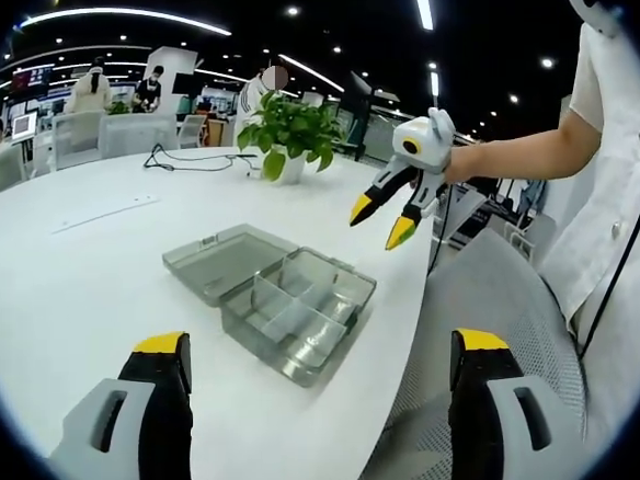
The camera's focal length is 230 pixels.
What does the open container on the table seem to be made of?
It seems to be made of see-through plastic.
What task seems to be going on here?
Handling a small compartment case with grippers
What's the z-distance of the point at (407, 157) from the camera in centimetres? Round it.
29 cm.
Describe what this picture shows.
On a white table in a large indoor space sit an open, clear divided case and a leafy green potted plant, while a person at the right holds a white gripper with yellow-tipped fingers and other people are in the background.
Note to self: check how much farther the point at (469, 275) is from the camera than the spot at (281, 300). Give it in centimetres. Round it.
7 cm.
